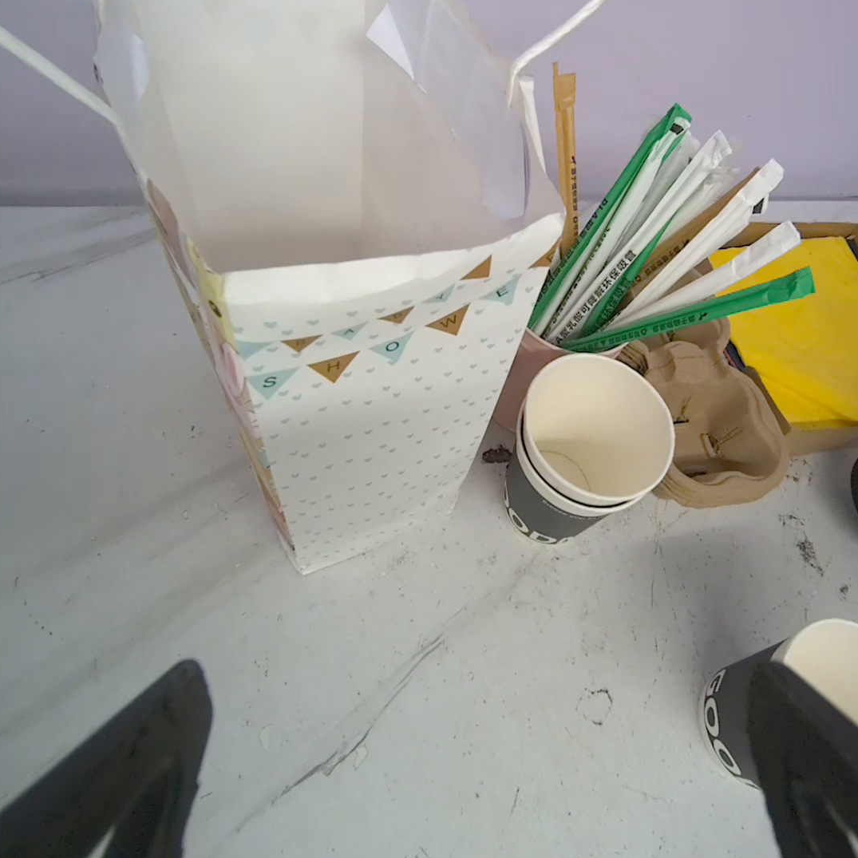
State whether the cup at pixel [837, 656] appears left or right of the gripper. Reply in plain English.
The cup at pixel [837, 656] is positioned to the gripper's right.
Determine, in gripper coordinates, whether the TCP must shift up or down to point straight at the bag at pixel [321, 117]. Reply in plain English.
For pointing at the bag at pixel [321, 117], the required vertical shift in the gripper's frame is up.
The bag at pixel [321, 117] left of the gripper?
yes
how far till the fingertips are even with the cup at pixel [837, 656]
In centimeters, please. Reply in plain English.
The remaining forward travel before the fingers are even with the cup at pixel [837, 656] is 14.4 centimeters.
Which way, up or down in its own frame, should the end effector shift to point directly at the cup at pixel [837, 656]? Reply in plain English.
For pointing at the cup at pixel [837, 656], the required vertical shift in gripper coordinates is down.
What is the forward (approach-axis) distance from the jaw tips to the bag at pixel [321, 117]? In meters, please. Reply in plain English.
Along the gripper's pointing direction, the bag at pixel [321, 117] lies ahead of the fingertips by 0.310 meters.
